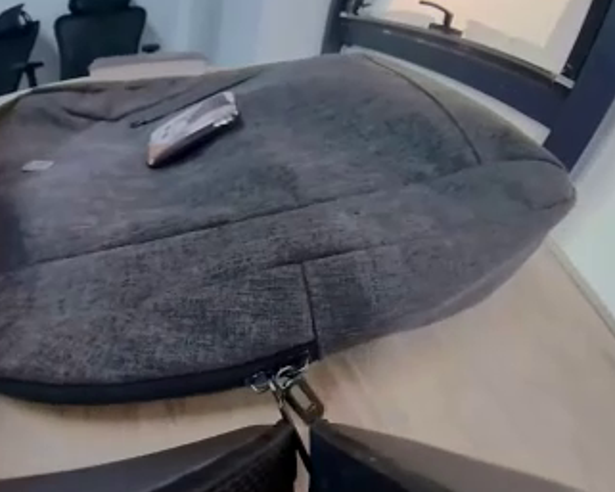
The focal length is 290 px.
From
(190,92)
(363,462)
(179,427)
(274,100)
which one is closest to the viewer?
(363,462)

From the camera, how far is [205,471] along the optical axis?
5.6 cm

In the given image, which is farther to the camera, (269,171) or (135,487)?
(269,171)

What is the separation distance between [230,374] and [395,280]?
0.07 m

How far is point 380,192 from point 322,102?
0.263ft

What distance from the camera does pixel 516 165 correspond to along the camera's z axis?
133mm

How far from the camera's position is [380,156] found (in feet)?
0.46

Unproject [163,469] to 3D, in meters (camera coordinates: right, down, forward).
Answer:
(-0.035, 0.054, 0.054)

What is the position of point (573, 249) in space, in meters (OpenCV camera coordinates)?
(0.535, -0.007, 0.462)

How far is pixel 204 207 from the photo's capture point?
124 mm

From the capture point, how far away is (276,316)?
0.317ft

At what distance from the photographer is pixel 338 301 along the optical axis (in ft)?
0.33

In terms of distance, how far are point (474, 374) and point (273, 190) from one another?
0.14 meters

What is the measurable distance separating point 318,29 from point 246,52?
11.11 inches

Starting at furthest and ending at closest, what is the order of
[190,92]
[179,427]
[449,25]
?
1. [449,25]
2. [190,92]
3. [179,427]

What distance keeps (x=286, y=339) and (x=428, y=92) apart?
163 millimetres

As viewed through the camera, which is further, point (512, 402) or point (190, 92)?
point (190, 92)

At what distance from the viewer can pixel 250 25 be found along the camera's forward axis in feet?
3.06

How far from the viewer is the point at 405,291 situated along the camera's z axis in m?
0.10

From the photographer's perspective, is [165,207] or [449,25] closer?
[165,207]

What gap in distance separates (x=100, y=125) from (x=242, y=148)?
175 mm

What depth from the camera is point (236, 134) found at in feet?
0.54

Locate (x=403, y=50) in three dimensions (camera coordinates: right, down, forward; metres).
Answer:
(0.272, -0.570, 0.745)
